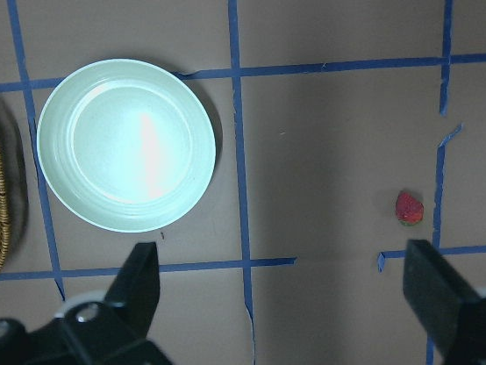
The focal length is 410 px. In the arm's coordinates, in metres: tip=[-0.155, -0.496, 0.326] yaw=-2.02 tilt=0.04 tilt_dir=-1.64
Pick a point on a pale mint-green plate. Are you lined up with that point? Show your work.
Pale mint-green plate: at (125, 139)
Where the gripper would land: (257, 132)
Error right in the image ≈ -0.153 m
Error up in the image ≈ -0.004 m
Image right, in the arm's axes = (cos(yaw), sin(yaw)) = (cos(-2.02), sin(-2.02)) = (-0.434, -0.901)
Image up, in the arm's axes = (-sin(yaw), cos(yaw)) = (0.901, -0.434)
Move = error right · image right + error up · image up = -0.153 · (-0.434, -0.901) + (-0.004) · (0.901, -0.434) = (0.063, 0.140) m
Goal = tip + move = (-0.155, -0.496) + (0.063, 0.140) = (-0.092, -0.356) m
Length of the move = √(0.063² + 0.140²) = 0.154 m
Lined up (within 0.02 m)? 0.154 ≥ 0.02, so no
